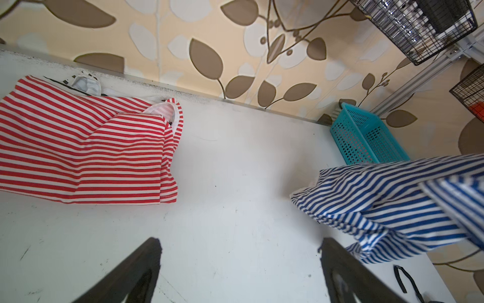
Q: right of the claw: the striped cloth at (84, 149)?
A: no
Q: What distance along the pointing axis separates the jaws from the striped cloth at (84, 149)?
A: 17.7 cm
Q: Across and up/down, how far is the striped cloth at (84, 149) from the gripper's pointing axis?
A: 24.2 cm to the left and 2.8 cm down
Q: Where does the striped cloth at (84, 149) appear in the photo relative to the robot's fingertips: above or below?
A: above
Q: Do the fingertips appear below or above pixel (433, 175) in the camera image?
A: below
